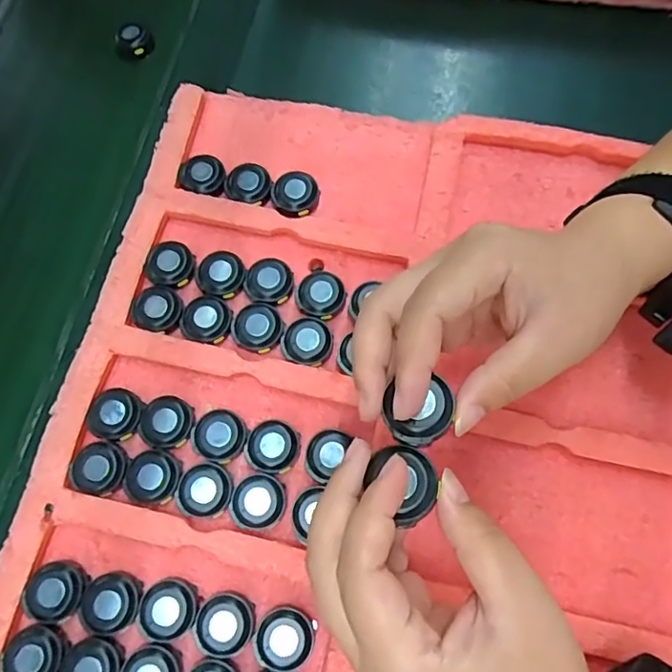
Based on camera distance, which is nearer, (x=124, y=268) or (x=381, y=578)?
(x=381, y=578)

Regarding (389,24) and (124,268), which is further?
(389,24)

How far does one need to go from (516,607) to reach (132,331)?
0.824 ft

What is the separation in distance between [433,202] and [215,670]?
0.293 meters

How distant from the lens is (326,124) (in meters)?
0.382

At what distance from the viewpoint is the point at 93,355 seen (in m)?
0.322

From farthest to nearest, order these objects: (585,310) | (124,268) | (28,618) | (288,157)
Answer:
(288,157)
(124,268)
(28,618)
(585,310)

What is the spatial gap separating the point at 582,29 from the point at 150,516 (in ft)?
1.551

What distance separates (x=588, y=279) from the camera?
223mm

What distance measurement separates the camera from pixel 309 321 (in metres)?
0.326

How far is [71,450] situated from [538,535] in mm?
265

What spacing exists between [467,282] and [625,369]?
0.560 ft

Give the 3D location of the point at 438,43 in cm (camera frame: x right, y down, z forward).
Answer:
(8.3, -23.7, 44.1)

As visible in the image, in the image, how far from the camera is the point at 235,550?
0.290 metres

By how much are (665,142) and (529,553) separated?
0.816 ft

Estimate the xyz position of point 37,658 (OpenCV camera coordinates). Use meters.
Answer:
(-0.151, 0.163, 0.275)

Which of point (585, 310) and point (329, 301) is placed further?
point (329, 301)

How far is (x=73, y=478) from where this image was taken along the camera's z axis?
0.992 feet

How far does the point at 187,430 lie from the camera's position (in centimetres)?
31.3

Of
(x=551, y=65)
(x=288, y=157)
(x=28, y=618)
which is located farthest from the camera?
(x=551, y=65)

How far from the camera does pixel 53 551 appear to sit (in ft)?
0.983

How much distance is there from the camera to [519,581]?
0.192 m

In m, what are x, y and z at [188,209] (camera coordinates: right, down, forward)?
(-0.095, -0.082, 0.352)
